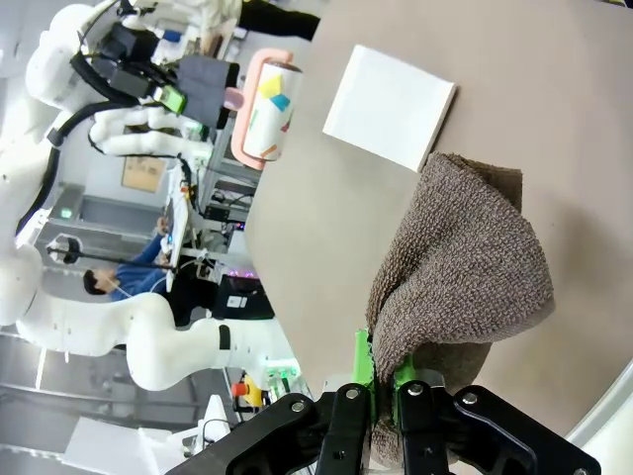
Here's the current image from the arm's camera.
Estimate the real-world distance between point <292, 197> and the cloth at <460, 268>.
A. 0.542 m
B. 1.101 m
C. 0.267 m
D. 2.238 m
A
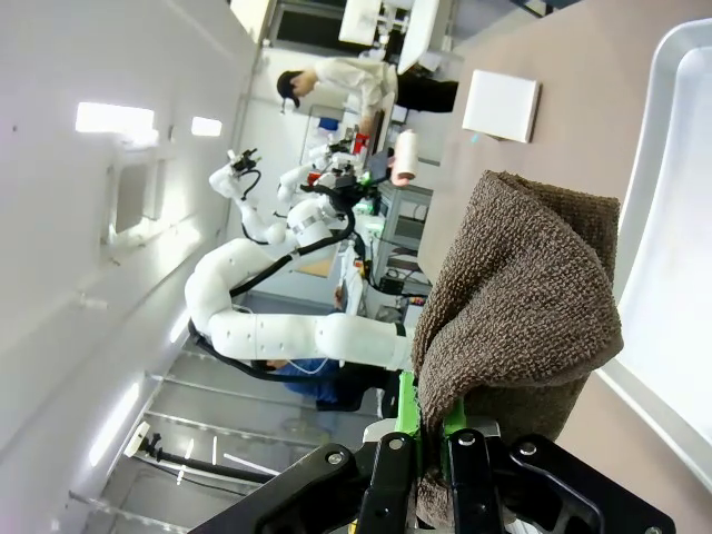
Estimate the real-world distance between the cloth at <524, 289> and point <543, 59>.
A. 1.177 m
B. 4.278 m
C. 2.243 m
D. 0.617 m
D
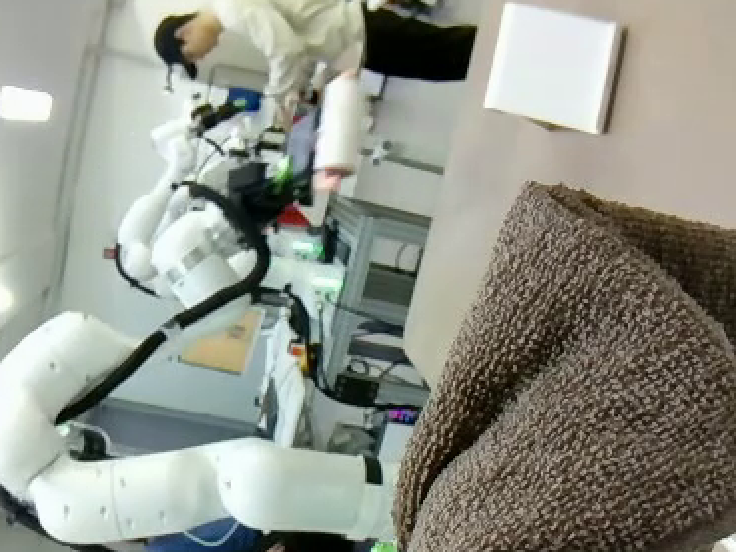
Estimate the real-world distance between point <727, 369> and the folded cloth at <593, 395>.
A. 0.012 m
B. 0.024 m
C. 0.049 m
B
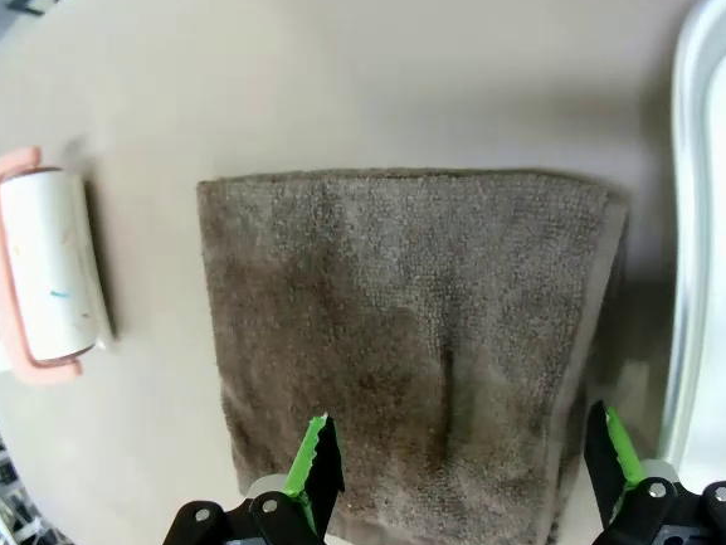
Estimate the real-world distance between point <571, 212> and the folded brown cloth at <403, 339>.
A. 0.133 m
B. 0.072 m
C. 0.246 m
B
